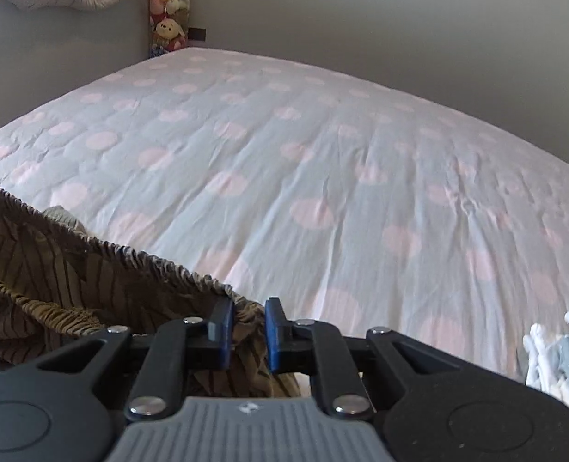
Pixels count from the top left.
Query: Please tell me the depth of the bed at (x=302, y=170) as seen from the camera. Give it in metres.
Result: 0.623m.
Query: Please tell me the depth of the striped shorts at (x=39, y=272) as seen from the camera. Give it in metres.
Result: 0.166m.
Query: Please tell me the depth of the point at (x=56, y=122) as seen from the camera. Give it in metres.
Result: 0.674m.
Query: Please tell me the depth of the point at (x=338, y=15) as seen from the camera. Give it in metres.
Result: 1.653m.
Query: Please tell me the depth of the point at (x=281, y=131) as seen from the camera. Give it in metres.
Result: 0.728m.
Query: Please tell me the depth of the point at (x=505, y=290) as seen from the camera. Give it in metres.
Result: 0.464m.
